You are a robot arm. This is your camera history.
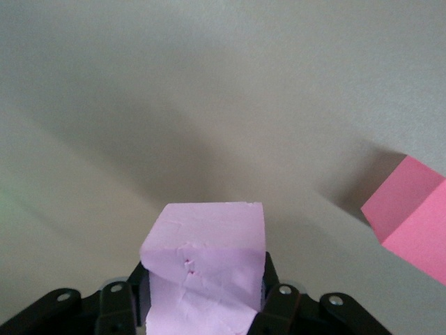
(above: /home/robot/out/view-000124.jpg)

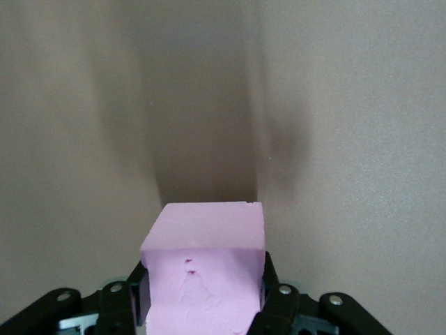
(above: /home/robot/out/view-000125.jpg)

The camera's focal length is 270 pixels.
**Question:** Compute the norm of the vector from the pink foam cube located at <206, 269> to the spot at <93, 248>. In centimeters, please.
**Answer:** 17.5

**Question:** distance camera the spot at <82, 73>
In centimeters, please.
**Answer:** 20.0

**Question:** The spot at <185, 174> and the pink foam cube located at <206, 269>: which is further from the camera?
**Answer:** spot at <185, 174>

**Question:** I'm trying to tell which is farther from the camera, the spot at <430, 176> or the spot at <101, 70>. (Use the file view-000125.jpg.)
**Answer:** spot at <101, 70>

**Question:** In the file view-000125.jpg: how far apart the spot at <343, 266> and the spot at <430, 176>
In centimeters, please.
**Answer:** 8.1

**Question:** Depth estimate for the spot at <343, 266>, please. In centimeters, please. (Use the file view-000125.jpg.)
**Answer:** 18.9

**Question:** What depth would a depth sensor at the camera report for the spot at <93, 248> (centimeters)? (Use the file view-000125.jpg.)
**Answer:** 25.3

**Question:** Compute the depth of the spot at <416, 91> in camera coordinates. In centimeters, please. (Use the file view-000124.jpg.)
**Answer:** 20.5

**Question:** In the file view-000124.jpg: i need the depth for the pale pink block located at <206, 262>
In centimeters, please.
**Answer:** 12.4

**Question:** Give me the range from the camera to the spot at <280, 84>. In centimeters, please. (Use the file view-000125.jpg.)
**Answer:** 16.5

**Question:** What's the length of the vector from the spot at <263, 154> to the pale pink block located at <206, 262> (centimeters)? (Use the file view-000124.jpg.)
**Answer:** 14.0

